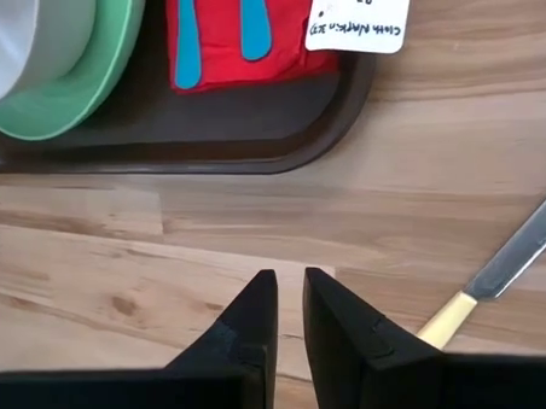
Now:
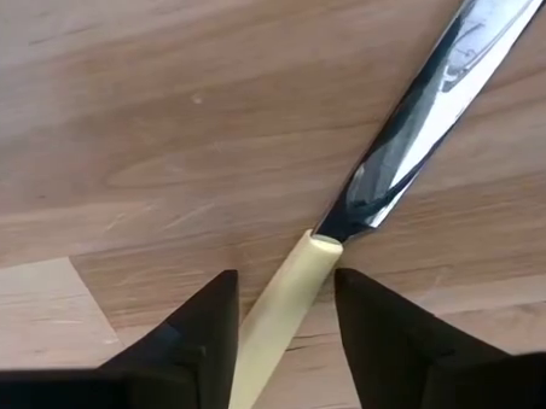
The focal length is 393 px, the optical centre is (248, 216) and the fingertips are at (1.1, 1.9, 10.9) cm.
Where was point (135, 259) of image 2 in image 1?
[365, 278]
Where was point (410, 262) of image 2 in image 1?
[498, 323]
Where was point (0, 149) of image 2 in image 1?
[336, 214]
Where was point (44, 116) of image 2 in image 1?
[361, 208]
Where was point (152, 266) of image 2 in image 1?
[371, 283]
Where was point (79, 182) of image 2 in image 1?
[360, 237]
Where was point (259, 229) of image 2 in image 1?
[424, 281]
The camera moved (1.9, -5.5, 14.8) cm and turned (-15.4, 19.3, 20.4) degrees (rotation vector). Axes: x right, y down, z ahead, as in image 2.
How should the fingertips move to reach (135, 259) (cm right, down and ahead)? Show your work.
Match in image 1: (365, 278)
Lens distortion: small
With the camera's turn undone = (365, 278) rotated by (15.4, -19.3, -20.4) degrees = (226, 153)
Disparity in y = 153 - 259 = -106 px
Pixels from centre = 153 - 216 = -63 px
Depth = (focal length * move down - pixels from centre * move ahead) / disparity = (393 * (-5.5) - (-63) * 14.8) / (-106) = (-2161.5 - (-932.4)) / (-106) = -1229.1 / (-106) = 11.6 cm
Right of the camera = (x - centre x) * depth / focal length = (135 - 248) * 11.6 / 393 = -3.3 cm
Down from the camera = (y - centre y) * depth / focal length = (259 - 216) * 11.6 / 393 = 1.3 cm
Offset = (right, down, depth) - fingertips = (-3.3, 1.3, 11.6) - (1.1, 1.9, 10.9) = (-4.4, -0.6, 0.7) cm
Between the fingers? maybe
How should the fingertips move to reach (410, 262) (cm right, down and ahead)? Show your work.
Match in image 1: (498, 323)
Lens distortion: small
With the camera's turn undone = (498, 323) rotated by (15.4, -19.3, -20.4) degrees = (341, 151)
Disparity in y = 151 - 262 = -111 px
Pixels from centre = 151 - 216 = -65 px
Depth = (focal length * move down - pixels from centre * move ahead) / disparity = (393 * (-5.5) - (-65) * 14.8) / (-111) = (-2161.5 - (-962)) / (-111) = -1199.5 / (-111) = 10.8 cm
Right of the camera = (x - centre x) * depth / focal length = (410 - 248) * 10.8 / 393 = 4.5 cm
Down from the camera = (y - centre y) * depth / focal length = (262 - 216) * 10.8 / 393 = 1.3 cm
Offset = (right, down, depth) - fingertips = (4.5, 1.3, 10.8) - (1.1, 1.9, 10.9) = (3.4, -0.6, -0.1) cm
Between the fingers? maybe
